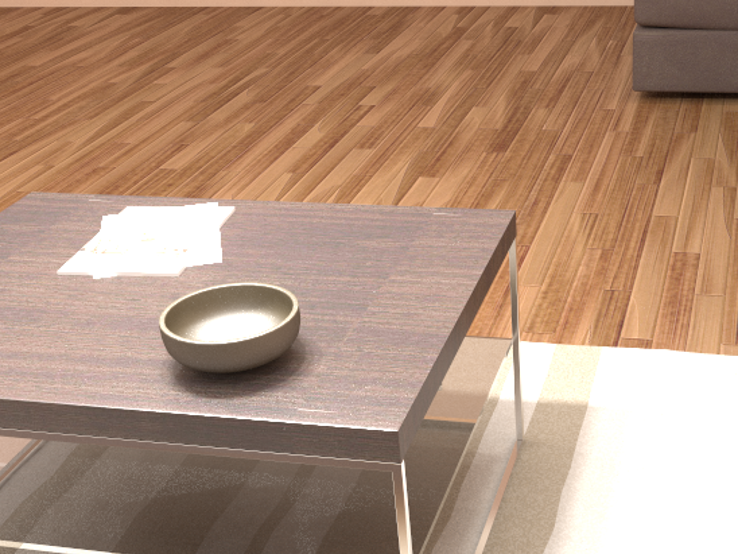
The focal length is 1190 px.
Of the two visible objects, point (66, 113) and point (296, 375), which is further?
point (66, 113)

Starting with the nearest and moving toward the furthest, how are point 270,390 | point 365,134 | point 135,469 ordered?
point 270,390
point 135,469
point 365,134

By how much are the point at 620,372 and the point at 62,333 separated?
1.40 m

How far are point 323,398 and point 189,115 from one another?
3643 millimetres

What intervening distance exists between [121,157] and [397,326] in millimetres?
3037

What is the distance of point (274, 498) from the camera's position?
2.08m

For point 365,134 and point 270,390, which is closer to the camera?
point 270,390

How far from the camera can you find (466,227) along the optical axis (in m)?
2.36

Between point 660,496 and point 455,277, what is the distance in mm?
681

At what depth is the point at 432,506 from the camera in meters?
2.01

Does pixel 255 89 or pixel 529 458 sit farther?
pixel 255 89

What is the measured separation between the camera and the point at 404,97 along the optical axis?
5256 mm

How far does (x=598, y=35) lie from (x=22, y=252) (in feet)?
13.7

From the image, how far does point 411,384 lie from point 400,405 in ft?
0.20

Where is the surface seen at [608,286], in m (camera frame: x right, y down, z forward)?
(0.68, 0.03, 3.35)

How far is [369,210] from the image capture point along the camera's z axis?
2.49 metres

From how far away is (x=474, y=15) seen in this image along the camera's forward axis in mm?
6626

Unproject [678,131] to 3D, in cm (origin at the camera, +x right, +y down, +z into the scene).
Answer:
(119, -56, 455)

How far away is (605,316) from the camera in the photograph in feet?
10.5

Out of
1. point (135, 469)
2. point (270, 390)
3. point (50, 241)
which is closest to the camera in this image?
point (270, 390)

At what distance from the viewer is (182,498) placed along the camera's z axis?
2104 mm

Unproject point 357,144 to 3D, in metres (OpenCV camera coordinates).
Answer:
(-0.04, -0.51, 4.71)

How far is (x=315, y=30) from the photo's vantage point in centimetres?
657
